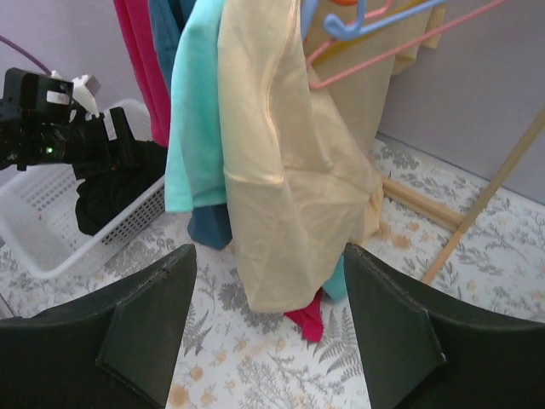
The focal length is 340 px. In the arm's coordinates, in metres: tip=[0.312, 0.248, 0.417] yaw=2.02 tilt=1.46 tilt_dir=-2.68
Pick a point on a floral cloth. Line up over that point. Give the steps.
Floral cloth: at (244, 360)
Where the gripper would land: (316, 374)
Gap right in the image ≈ -0.107 m
Gap up in the image ≈ 0.022 m
Image right, in the arm's axes = (cos(yaw), sin(yaw)) = (cos(2.02), sin(2.02)) = (-0.434, 0.901)
Image up, in the arm's axes = (-sin(yaw), cos(yaw)) = (-0.901, -0.434)
Move = gap right × image right + gap up × image up = -0.107 × (-0.434, 0.901) + 0.022 × (-0.901, -0.434) = (0.027, -0.106) m
Target = tip + move = (0.312, 0.248) + (0.027, -0.106) = (0.339, 0.142) m
Distance to move = √(0.027² + (-0.106)²) = 0.109 m
Lined up before the move (within 0.02 m)? 0.109 ≥ 0.02, so no
